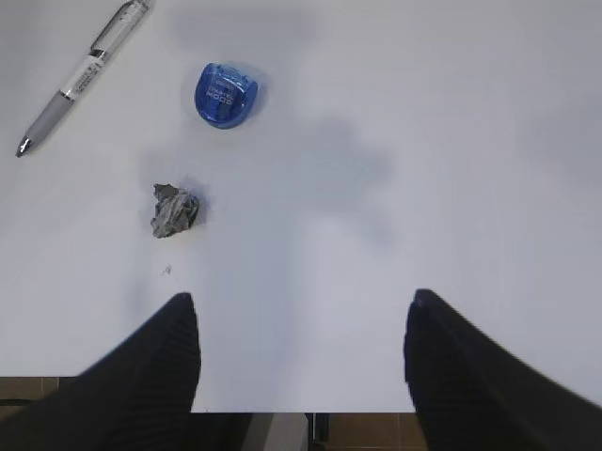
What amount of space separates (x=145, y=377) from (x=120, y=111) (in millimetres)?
281

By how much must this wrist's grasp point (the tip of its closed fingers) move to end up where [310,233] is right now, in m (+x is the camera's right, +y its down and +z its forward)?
(0.007, -0.008, 0.193)

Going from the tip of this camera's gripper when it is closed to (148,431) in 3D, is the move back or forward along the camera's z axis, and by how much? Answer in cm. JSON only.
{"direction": "back", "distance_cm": 3.6}

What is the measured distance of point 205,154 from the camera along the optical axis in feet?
1.055

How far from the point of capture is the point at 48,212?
1.074 ft

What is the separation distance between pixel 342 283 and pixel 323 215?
48mm

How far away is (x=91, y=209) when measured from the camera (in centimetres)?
32.5

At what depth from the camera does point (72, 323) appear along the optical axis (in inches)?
12.73

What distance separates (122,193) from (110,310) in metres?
0.082

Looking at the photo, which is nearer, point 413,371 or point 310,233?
point 413,371

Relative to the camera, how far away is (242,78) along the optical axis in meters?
0.306

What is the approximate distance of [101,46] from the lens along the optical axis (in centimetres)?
32.0

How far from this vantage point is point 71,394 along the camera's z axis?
7.5 cm

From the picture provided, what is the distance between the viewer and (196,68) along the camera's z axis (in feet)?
1.064

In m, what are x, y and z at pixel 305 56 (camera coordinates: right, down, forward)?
(0.002, -0.104, 0.319)

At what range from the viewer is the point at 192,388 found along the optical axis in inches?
4.41

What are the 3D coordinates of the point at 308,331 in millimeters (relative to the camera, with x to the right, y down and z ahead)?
(4, 83, 312)

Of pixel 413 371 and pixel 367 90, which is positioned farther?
pixel 367 90

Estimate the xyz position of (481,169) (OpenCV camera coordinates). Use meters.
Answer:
(0.118, -0.025, 0.308)

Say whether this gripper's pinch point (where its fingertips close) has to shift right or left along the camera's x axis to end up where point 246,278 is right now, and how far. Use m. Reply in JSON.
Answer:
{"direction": "left", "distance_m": 0.037}

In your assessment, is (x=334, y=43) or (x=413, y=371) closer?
(x=413, y=371)

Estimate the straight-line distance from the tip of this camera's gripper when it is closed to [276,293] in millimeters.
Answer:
197

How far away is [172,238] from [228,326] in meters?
0.072

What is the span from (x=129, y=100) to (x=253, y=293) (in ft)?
0.529

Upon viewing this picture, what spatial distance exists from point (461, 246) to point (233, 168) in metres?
0.162
